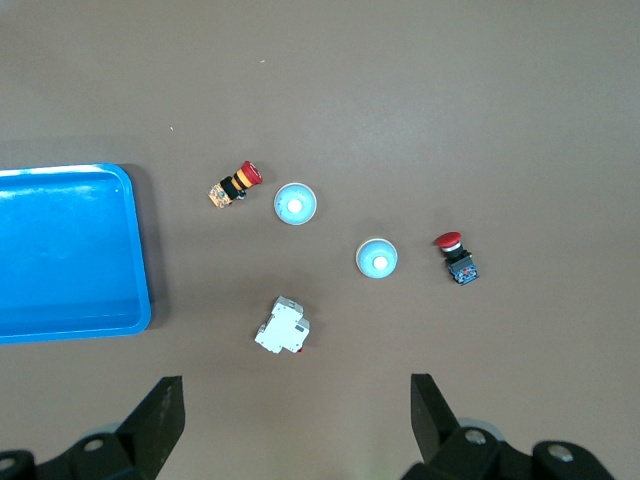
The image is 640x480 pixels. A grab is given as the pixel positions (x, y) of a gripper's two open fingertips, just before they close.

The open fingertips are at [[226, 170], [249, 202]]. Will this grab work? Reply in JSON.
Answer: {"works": true}

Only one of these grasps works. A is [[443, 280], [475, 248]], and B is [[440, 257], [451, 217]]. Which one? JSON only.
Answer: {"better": "A", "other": "slips"}

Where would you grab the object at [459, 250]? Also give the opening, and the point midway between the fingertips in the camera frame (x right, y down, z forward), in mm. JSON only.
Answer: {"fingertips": [[438, 264], [472, 249]], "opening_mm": 58, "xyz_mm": [210, 24, 610]}

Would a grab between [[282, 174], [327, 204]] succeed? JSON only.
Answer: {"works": false, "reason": "slips"}

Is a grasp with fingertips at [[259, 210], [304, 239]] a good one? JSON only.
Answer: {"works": false, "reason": "slips"}

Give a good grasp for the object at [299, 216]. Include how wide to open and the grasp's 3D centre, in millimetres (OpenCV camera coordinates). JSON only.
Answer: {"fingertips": [[273, 188], [318, 217]], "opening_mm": 82, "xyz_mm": [-40, -59, 590]}

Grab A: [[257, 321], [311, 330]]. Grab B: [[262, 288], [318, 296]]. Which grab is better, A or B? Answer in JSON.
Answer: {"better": "A", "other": "slips"}

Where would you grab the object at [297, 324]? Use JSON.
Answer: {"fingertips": [[257, 319], [312, 329]]}

